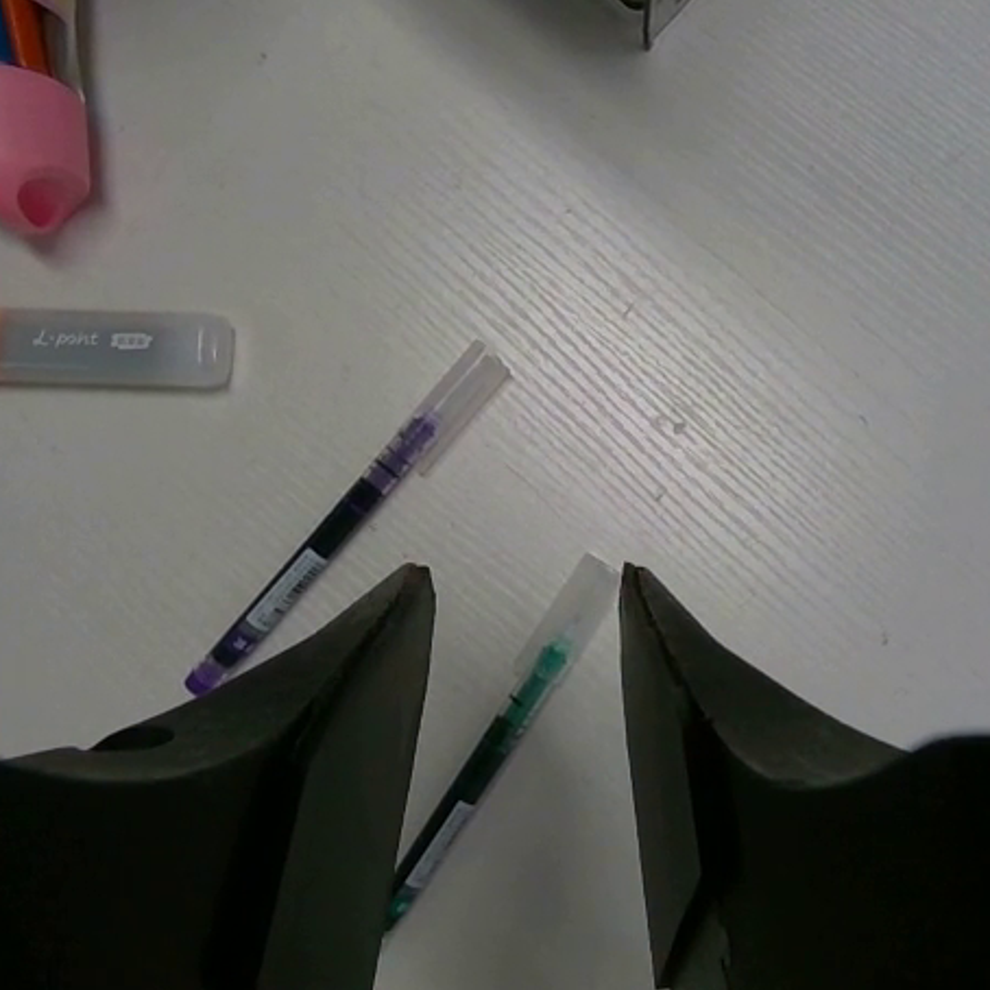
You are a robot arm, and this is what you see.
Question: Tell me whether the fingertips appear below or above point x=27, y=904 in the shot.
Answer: Above.

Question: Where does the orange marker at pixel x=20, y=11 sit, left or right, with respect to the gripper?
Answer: Left.

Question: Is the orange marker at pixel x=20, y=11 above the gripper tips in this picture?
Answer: Yes.

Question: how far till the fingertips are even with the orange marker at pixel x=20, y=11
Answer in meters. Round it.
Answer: ~0.19 m.

